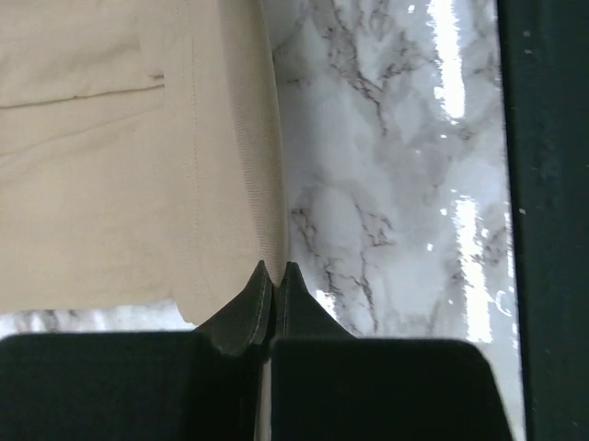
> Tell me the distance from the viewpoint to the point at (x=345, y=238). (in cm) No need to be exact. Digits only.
21
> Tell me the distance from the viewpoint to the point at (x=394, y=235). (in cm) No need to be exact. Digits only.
20
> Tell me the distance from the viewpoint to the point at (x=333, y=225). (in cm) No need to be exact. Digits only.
21
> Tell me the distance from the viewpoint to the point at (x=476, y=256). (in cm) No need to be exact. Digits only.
20
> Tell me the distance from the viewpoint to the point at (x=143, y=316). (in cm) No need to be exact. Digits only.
24
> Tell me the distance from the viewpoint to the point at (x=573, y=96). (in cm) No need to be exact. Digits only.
18
